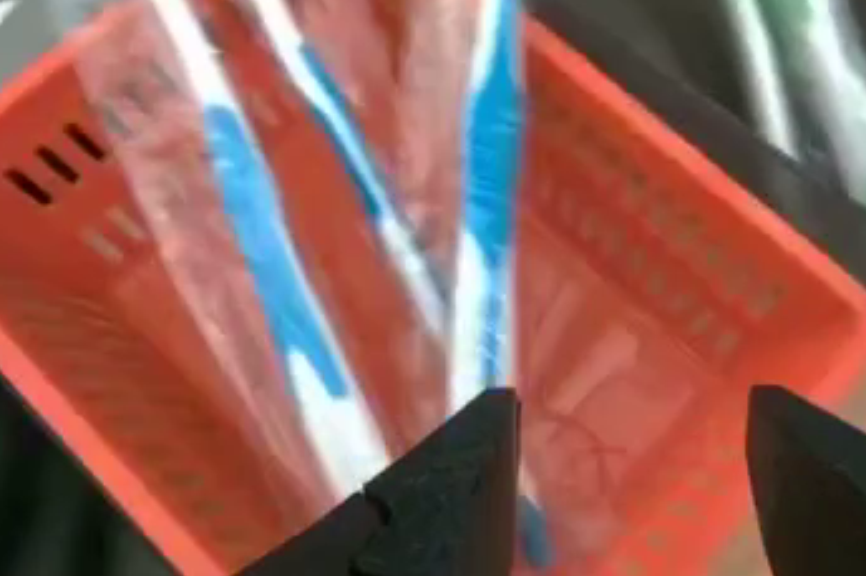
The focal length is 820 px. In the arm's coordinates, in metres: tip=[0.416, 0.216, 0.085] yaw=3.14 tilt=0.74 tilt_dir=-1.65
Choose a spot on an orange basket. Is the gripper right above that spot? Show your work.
Orange basket: at (698, 290)
Spot straight below the gripper: (577, 489)
Offset right in the image ≈ 0.025 m
Offset up in the image ≈ 0.039 m
Image right, in the arm's axes = (cos(yaw), sin(yaw)) = (cos(3.14), sin(3.14)) = (-1.000, 0.002)
Image up, in the arm's axes = (-sin(yaw), cos(yaw)) = (-0.002, -1.000)
Move = offset right * image right + offset up * image up = 0.025 * (-1.000, 0.002) + 0.039 * (-0.002, -1.000) = (-0.025, -0.039) m
New position = tip + move = (0.416, 0.216) + (-0.025, -0.039) = (0.391, 0.177) m
Distance to move = sqrt((-0.025)^2 + (-0.039)^2) = 0.046 m
Lined up (within 0.02 m)? 0.046 >= 0.02, so no
